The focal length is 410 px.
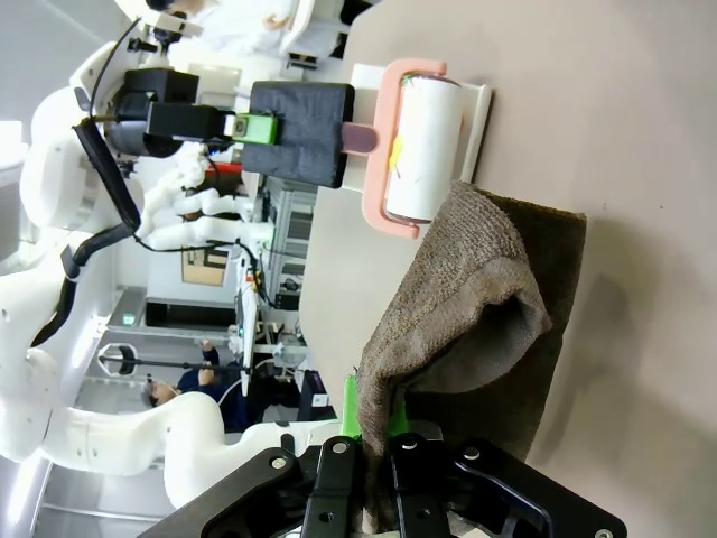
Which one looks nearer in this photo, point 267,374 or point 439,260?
point 439,260

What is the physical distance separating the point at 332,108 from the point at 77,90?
0.249 metres

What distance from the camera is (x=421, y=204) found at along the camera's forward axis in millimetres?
292

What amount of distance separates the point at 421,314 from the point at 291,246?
6.658ft

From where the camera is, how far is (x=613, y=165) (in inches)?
7.25

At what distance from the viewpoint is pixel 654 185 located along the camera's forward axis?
0.523 ft

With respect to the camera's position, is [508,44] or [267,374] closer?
[508,44]

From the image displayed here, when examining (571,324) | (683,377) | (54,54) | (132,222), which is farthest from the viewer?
(54,54)

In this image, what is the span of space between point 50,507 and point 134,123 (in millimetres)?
3485

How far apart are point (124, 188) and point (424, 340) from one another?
35.5cm

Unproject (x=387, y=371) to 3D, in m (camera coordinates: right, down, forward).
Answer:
(0.007, 0.025, 0.105)

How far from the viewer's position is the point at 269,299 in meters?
2.146

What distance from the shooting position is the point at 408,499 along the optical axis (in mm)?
81

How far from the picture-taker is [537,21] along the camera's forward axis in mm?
233

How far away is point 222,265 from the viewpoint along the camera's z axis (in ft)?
9.169

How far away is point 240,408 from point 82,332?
279.7cm

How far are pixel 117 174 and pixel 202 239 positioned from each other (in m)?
1.693

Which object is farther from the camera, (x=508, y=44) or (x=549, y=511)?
(x=508, y=44)

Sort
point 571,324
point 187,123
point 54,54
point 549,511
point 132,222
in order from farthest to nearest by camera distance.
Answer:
point 54,54 > point 132,222 > point 187,123 > point 571,324 > point 549,511

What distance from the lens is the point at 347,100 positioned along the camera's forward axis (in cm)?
30.2

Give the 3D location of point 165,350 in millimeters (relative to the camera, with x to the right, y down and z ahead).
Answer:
(-2345, 884, 4545)

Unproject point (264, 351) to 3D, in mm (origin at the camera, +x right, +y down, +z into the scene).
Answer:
(-526, 416, 2240)

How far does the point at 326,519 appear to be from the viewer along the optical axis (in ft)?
0.252
